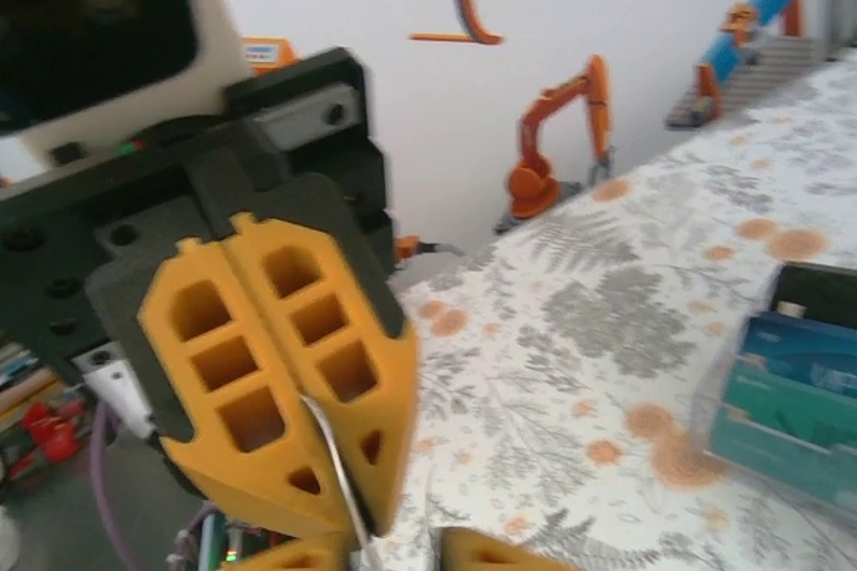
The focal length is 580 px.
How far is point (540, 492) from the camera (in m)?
0.410
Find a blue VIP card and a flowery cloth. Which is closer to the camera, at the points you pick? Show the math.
Blue VIP card: pixel (809, 351), depth ≈ 33.3 cm
Flowery cloth: pixel (570, 341), depth ≈ 50.5 cm
Comparison: 33.3 < 50.5
Closer to the camera: blue VIP card
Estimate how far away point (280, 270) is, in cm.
11.8
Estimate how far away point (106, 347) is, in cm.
15.7
